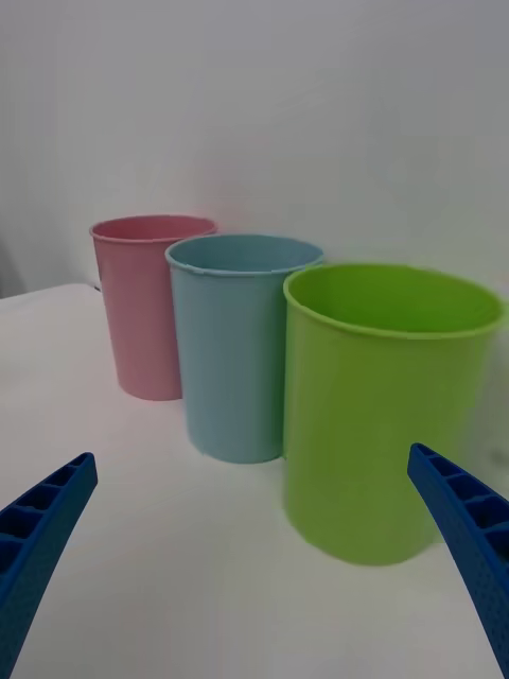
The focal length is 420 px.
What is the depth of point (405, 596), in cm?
33.1
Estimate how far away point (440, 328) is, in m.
0.357
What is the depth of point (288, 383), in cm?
34.6
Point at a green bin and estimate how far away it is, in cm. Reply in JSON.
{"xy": [388, 414], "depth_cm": 28.5}
